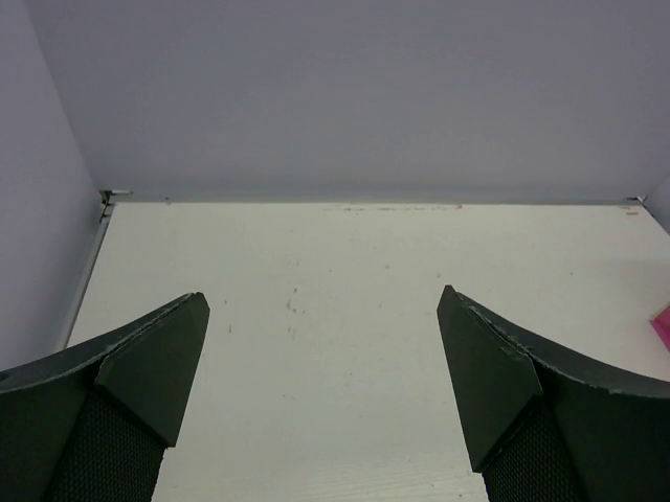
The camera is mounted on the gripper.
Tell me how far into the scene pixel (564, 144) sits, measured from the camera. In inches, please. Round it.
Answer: Around 32 inches
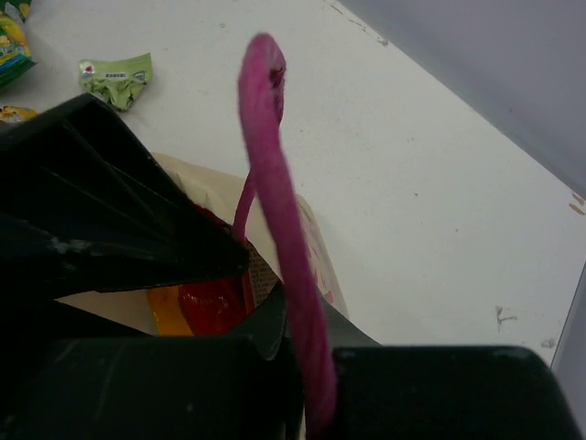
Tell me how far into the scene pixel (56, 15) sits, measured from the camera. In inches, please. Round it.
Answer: Around 17 inches
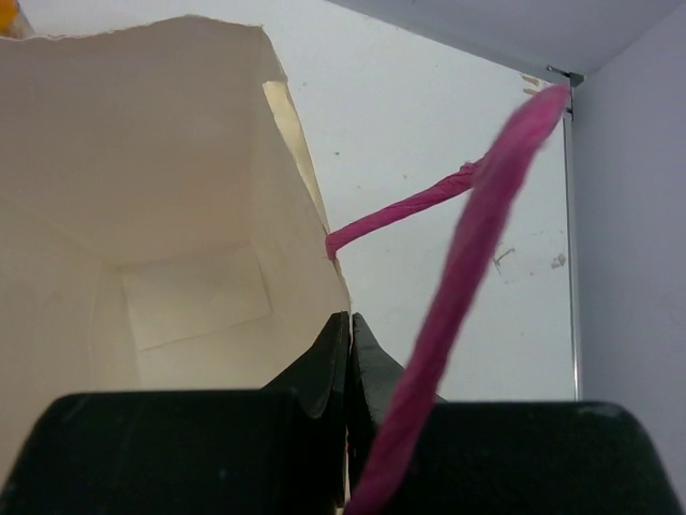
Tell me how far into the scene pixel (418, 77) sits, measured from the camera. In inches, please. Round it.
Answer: Around 19 inches
